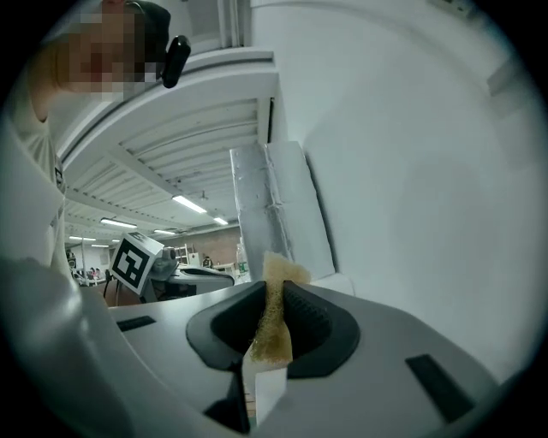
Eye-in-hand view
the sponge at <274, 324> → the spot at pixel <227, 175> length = 262 cm
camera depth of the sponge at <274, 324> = 9 cm
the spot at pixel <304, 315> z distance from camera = 7 cm
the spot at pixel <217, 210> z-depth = 397 cm
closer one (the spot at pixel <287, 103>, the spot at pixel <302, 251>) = The spot at pixel <302, 251>
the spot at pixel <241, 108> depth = 113 cm
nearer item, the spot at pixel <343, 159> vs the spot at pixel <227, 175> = The spot at pixel <343, 159>
